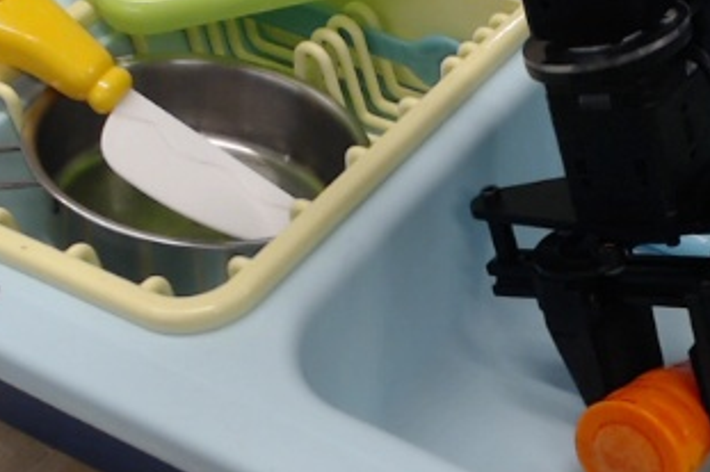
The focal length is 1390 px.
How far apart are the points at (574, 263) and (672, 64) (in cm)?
6.1
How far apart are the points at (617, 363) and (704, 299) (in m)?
0.047
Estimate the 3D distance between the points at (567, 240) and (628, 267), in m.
0.018
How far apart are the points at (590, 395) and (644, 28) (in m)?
0.105
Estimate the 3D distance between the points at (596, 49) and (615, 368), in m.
0.095
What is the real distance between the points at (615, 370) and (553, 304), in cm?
2.7
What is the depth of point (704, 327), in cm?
33.7
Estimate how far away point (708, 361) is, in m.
0.342
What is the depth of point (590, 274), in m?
0.357
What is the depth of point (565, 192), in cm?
36.0
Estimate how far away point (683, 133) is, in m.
0.329
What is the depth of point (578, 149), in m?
0.331
